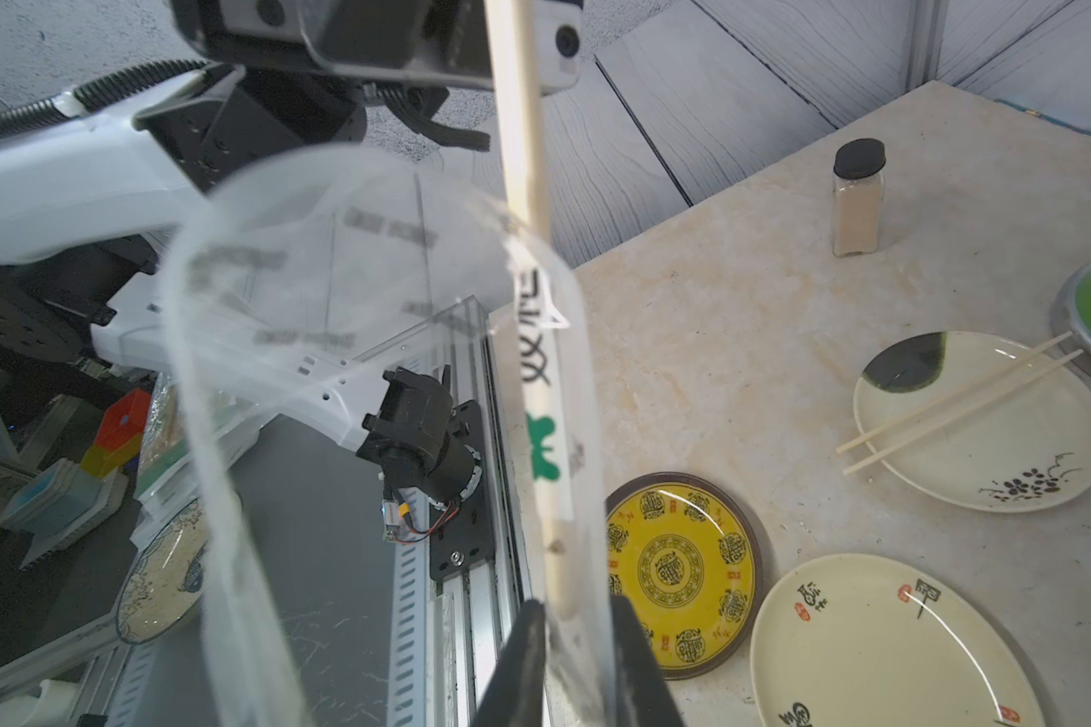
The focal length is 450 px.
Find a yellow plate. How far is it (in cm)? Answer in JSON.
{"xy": [681, 537], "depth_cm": 38.4}
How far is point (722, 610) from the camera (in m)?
0.343
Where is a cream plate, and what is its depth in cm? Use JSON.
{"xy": [874, 647], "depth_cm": 29.9}
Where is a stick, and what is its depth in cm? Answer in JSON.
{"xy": [878, 456], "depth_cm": 35.2}
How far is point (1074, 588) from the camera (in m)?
0.283
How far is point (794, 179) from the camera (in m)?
0.599
